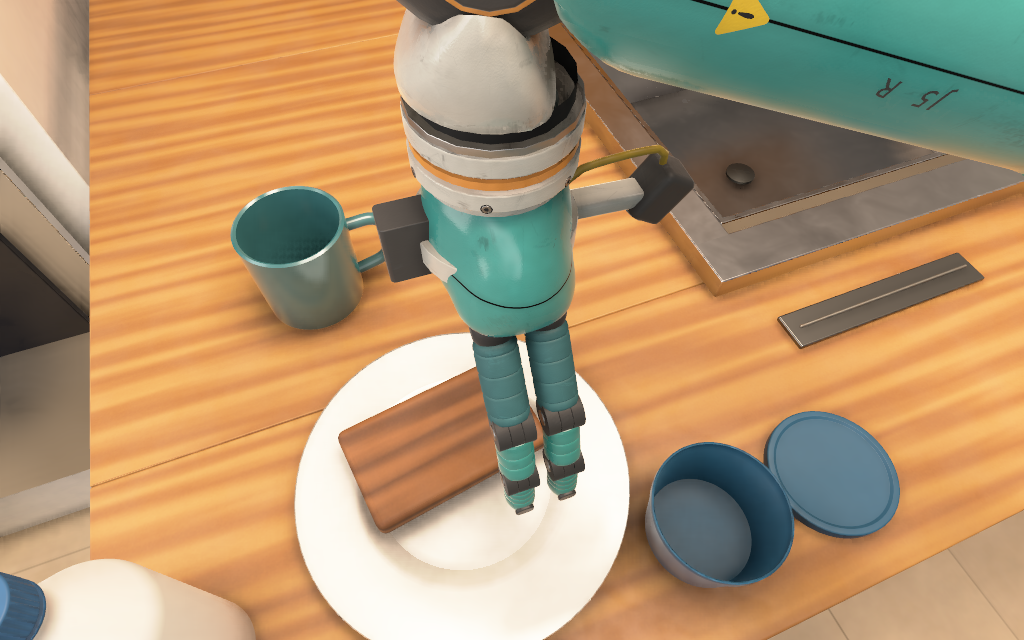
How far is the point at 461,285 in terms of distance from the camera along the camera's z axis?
0.216m

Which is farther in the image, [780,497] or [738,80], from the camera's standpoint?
[780,497]

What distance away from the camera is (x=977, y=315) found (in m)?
0.552

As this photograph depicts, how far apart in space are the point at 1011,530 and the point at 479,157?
1.710m

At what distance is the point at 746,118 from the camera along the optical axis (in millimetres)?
994

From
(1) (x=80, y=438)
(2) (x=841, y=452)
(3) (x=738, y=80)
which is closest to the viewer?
(3) (x=738, y=80)

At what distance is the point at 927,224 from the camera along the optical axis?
61.4cm

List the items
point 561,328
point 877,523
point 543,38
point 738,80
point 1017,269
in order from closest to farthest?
1. point 738,80
2. point 543,38
3. point 561,328
4. point 877,523
5. point 1017,269

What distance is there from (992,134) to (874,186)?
0.600 meters

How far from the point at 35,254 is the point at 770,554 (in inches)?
34.77

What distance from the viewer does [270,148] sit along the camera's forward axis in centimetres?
66.5

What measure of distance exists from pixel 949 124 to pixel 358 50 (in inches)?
29.95

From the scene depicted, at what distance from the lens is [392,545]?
1.375 feet

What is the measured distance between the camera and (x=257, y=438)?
1.547ft

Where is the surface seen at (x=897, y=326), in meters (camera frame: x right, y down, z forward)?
(0.359, 0.006, 0.543)

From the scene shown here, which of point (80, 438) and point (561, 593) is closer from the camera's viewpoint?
point (561, 593)

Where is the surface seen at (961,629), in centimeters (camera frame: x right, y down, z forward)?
(93.4, 64.3, 121.2)

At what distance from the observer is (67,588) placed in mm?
253

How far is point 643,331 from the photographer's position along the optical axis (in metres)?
0.535

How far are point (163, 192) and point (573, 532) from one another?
0.546 metres

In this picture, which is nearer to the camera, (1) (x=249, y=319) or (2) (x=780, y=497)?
(2) (x=780, y=497)

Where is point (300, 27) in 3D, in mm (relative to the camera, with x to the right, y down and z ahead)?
(-291, -403, 803)

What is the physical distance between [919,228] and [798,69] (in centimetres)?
59.4
